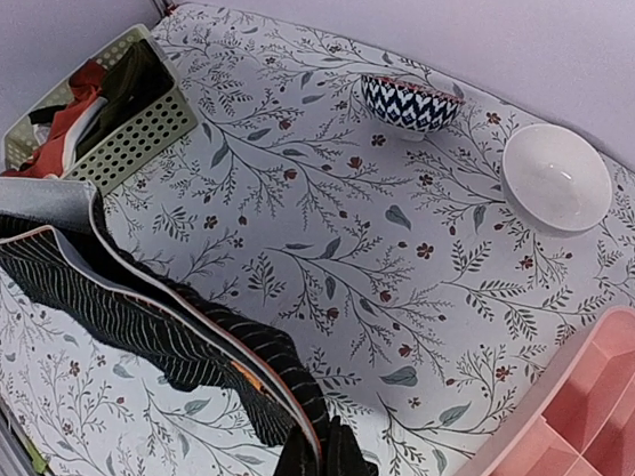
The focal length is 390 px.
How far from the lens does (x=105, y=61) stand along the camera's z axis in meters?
0.50

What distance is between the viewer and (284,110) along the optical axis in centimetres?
47.5

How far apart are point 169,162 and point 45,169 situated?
18.5 centimetres

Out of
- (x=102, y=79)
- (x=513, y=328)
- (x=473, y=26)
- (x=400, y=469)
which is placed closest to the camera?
(x=400, y=469)

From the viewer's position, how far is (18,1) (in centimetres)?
42.1

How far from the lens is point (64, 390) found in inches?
15.04

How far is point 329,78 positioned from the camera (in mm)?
484

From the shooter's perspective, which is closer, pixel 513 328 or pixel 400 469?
pixel 400 469

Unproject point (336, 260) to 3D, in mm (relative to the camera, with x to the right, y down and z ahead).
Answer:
(19, 23, 389)

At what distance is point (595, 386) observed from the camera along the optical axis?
28.8cm

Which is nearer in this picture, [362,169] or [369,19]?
[362,169]

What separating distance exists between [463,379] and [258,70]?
0.47 m

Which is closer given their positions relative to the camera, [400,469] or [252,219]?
[400,469]

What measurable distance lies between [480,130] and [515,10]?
0.15 metres

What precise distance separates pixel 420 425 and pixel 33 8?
2.638ft

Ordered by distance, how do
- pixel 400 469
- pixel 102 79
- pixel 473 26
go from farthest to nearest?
pixel 102 79
pixel 473 26
pixel 400 469

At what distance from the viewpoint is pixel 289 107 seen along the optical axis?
476 millimetres

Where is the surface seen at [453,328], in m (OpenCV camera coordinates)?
(0.128, 0.085, 0.345)

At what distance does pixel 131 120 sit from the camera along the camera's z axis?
408 mm

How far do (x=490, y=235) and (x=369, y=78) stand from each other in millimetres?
200

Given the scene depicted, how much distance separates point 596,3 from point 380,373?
0.41 metres

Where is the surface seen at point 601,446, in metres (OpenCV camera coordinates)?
(0.270, 0.198, 0.265)

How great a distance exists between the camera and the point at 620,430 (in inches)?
10.43
